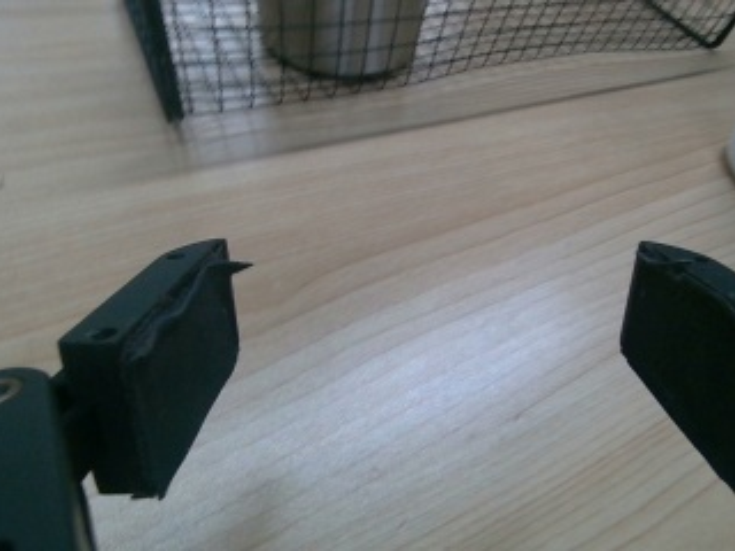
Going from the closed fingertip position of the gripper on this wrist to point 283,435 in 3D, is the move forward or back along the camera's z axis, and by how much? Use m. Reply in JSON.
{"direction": "forward", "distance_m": 0.038}

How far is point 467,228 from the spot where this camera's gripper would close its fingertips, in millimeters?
102

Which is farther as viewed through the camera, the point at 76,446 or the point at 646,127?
the point at 646,127

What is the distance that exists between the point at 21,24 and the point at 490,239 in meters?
0.25

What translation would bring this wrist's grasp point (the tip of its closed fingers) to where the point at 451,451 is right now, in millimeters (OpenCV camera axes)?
(9, 52, 40)

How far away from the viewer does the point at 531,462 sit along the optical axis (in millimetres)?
151

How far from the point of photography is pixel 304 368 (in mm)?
163

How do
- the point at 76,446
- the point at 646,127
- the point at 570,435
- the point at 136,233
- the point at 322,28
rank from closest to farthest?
1. the point at 76,446
2. the point at 570,435
3. the point at 136,233
4. the point at 322,28
5. the point at 646,127

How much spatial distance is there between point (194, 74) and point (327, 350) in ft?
0.53

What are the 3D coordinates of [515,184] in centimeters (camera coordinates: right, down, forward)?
(6.9, -4.2, 22.7)

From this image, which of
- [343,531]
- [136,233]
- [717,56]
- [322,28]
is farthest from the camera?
[717,56]

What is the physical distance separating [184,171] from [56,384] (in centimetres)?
15.2

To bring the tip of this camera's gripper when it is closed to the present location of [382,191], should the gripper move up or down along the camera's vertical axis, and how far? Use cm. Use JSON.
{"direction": "up", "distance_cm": 3.8}

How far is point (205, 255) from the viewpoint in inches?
3.68

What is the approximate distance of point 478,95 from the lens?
26.6 centimetres

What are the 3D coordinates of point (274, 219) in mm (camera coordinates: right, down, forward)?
(-36, -22, 198)

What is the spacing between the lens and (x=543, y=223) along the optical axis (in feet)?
0.70

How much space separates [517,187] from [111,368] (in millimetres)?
196

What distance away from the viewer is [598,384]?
16.9 centimetres

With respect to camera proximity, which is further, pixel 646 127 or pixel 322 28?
pixel 646 127

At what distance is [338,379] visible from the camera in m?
0.16

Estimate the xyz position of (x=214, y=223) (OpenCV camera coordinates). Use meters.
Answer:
(-0.058, -0.020, 0.193)

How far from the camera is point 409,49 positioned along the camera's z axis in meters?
0.26

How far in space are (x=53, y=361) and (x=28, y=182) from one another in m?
0.08

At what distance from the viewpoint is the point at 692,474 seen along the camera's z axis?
0.503 feet

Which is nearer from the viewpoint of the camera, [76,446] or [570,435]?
[76,446]

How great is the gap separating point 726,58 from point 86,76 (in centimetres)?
40.0
